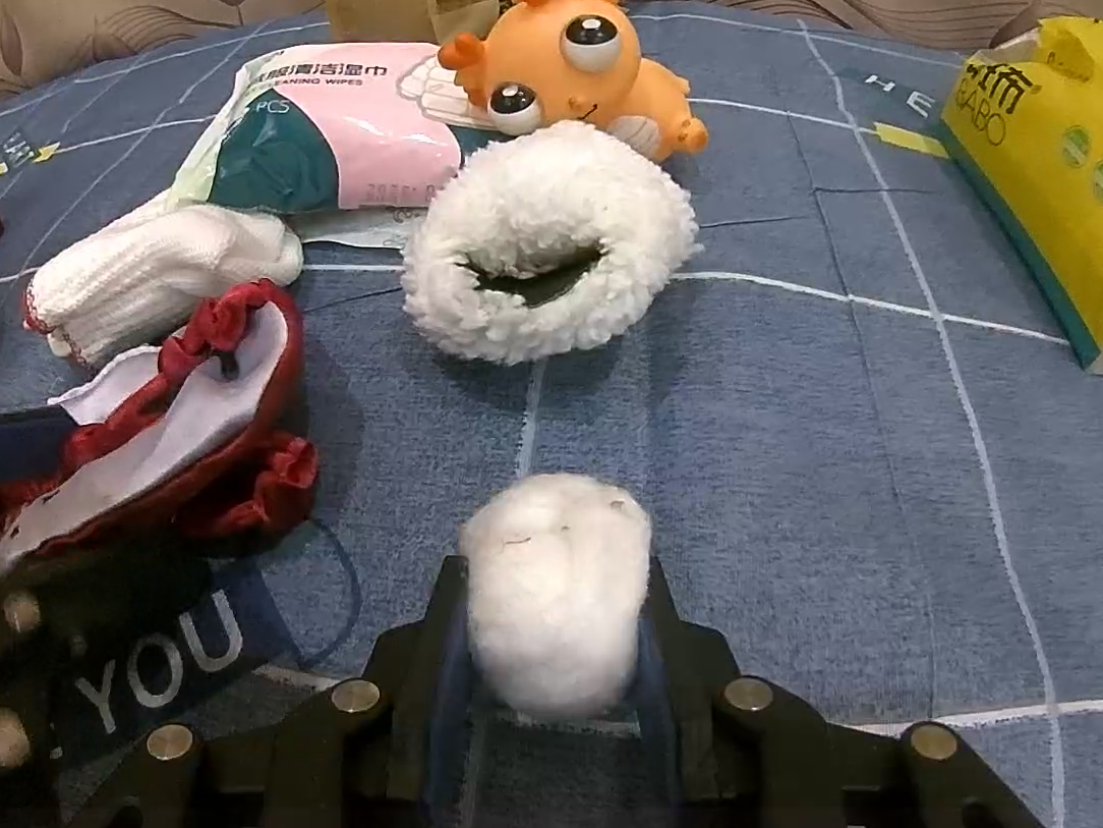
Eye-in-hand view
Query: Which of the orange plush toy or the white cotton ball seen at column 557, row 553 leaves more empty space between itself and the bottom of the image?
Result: The orange plush toy
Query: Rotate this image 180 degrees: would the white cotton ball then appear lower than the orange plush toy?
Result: No
